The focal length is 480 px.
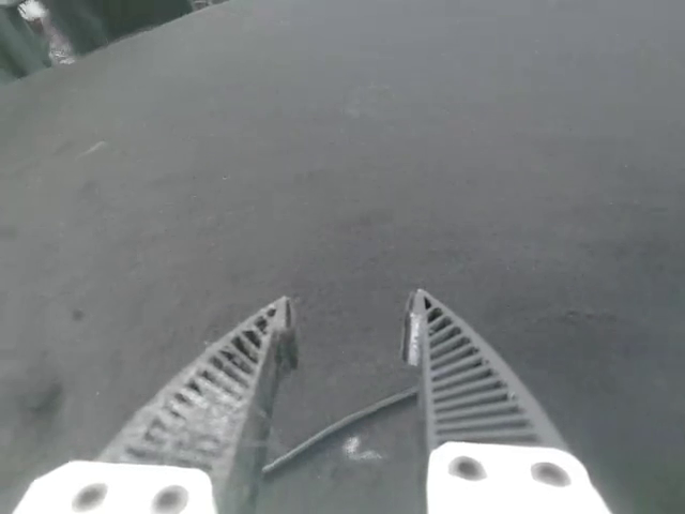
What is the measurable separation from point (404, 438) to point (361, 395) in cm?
2.3

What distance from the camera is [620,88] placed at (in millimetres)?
250

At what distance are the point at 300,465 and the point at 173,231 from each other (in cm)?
13.6

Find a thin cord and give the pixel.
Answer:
(339, 425)

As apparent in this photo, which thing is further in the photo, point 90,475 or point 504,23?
point 504,23

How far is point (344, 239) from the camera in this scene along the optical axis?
233 mm

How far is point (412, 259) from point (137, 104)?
21.8 cm

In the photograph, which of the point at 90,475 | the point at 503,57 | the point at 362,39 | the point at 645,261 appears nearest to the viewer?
the point at 90,475

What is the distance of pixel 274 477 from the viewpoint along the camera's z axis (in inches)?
7.15

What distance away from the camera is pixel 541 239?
0.213 m

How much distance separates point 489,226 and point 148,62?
26.5 centimetres

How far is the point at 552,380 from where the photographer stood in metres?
0.182

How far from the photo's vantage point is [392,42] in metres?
0.306

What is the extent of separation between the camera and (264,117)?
291 millimetres

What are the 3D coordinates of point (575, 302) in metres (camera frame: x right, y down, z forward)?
(0.095, 0.021, 0.196)

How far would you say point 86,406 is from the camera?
0.211 metres

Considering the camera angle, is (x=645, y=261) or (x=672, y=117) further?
(x=672, y=117)

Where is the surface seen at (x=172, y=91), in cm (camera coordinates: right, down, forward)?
(-10.8, -10.4, 32.1)
